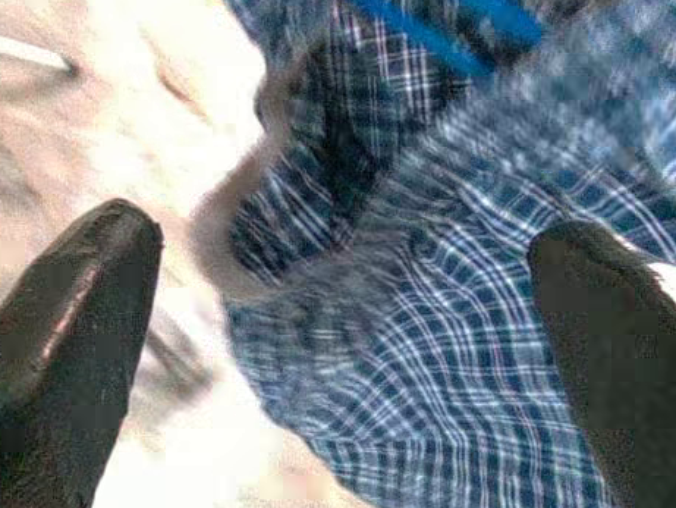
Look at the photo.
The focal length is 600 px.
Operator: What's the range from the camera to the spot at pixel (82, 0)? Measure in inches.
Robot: Roughly 40.6 inches
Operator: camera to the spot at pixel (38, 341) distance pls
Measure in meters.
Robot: Roughly 0.063 meters
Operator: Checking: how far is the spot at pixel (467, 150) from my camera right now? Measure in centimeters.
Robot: Roughly 18.1 centimeters
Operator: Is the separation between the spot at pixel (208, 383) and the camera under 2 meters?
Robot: Yep
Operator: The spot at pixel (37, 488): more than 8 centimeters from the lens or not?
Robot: Nope
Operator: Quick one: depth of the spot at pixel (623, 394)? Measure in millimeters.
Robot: Roughly 81 millimeters
